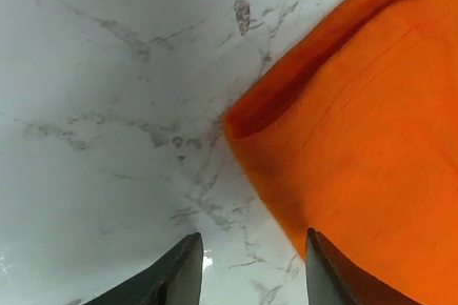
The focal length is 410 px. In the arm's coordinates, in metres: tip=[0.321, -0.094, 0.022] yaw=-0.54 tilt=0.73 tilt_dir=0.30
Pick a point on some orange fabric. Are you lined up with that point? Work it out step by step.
Orange fabric: pixel (416, 133)
Spot straight below the gripper: (235, 231)
Offset right in the image: about 0.092 m
Offset up in the image: about 0.029 m
Image right, in the arm's axes = (cos(yaw), sin(yaw)) = (cos(-0.54), sin(-0.54)) = (0.858, -0.514)
Image up, in the arm's axes = (-sin(yaw), cos(yaw)) = (0.514, 0.858)
Move = offset right * image right + offset up * image up = 0.092 * (0.858, -0.514) + 0.029 * (0.514, 0.858) = (0.094, -0.022) m
Target = tip + move = (0.321, -0.094) + (0.094, -0.022) = (0.415, -0.116) m
Distance to move = sqrt(0.094^2 + (-0.022)^2) = 0.097 m
Lined up (within 0.02 m)? 0.097 >= 0.02, so no
